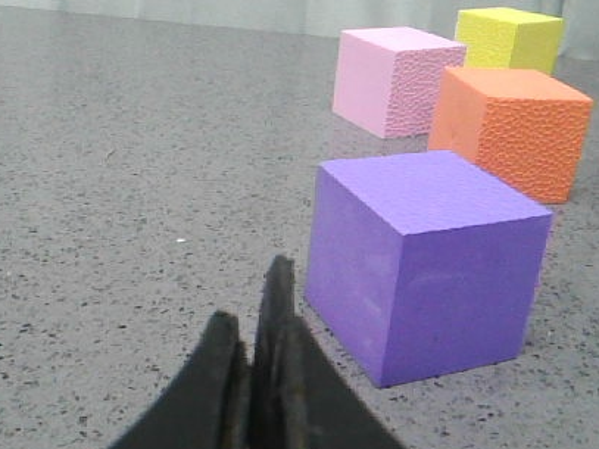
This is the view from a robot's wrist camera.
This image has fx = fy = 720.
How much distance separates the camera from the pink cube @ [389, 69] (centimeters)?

46.2 cm.

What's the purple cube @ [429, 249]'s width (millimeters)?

82 mm.

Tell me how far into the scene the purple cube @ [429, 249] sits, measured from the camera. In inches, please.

8.9 in.

